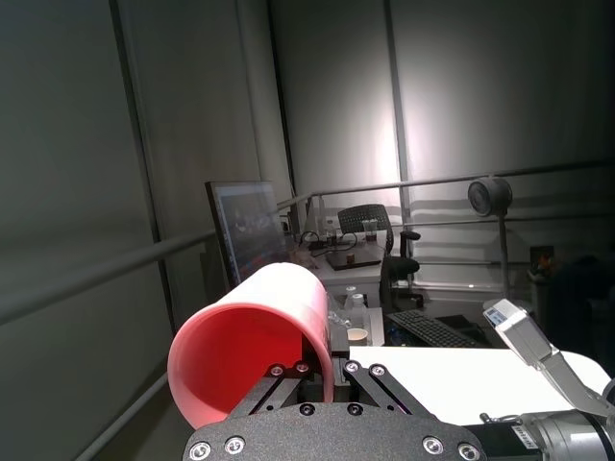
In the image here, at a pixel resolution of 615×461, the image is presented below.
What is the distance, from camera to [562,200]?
112.36 inches

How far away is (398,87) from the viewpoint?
3059 mm

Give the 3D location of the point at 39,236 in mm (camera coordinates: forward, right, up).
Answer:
(902, -639, -16)

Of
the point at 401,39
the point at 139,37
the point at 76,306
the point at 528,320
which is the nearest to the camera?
the point at 528,320

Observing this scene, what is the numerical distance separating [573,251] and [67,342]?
10.895 feet

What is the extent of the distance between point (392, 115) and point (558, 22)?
127.9 centimetres

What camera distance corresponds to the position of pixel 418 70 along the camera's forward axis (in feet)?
9.784

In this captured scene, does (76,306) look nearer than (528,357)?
No

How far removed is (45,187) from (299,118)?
2.662 metres

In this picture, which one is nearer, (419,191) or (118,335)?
(118,335)

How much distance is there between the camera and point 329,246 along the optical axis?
2.334 metres

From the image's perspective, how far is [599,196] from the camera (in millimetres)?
2771

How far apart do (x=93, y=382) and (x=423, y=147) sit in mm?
2823

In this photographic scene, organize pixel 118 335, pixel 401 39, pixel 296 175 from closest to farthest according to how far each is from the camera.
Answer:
pixel 118 335
pixel 401 39
pixel 296 175

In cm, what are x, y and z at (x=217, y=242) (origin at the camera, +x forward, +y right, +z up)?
(141.2, -32.4, -4.7)

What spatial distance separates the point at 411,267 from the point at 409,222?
45.1 centimetres

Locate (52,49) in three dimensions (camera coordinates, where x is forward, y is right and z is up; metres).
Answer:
(1.006, -0.679, 0.488)

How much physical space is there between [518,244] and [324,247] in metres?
1.750

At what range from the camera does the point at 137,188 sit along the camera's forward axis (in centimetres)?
130.6

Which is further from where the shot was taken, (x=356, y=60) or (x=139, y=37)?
(x=356, y=60)

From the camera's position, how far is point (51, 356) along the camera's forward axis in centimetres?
89.5

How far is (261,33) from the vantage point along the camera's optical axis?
10.314 feet

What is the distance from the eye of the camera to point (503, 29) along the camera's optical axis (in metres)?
2.748
